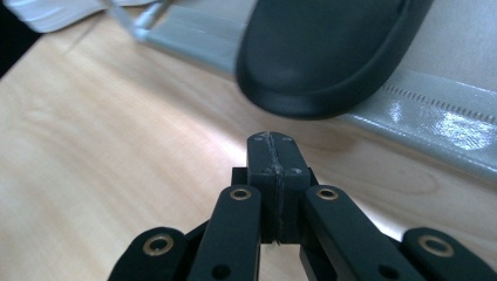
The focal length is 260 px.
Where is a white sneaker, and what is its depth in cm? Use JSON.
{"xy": [47, 14], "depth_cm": 28.4}
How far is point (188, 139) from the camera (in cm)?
17.7
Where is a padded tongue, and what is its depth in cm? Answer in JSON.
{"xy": [324, 48], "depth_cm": 12.9}
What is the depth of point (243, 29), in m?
0.20
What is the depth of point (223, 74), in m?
0.19
